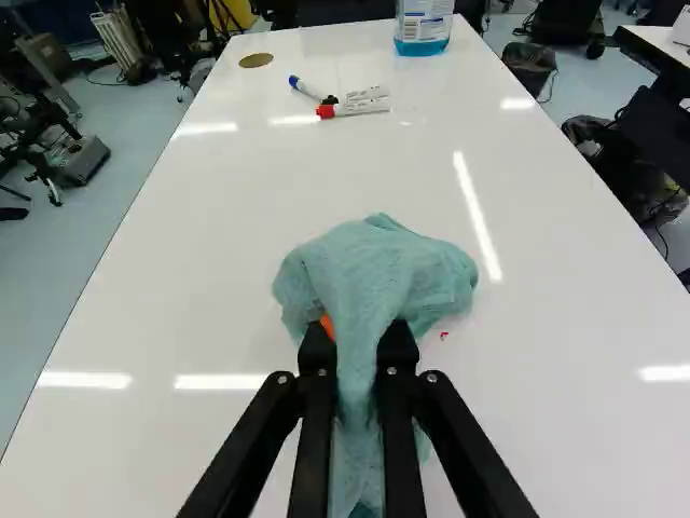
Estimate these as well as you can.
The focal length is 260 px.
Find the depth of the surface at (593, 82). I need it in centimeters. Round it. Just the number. 200
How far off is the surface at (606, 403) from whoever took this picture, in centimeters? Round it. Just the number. 19
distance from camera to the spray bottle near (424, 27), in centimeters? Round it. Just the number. 49
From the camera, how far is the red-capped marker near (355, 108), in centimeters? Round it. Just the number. 41
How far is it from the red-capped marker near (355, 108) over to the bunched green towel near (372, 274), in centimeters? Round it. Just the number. 36
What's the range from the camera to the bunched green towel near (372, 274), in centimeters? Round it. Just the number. 16
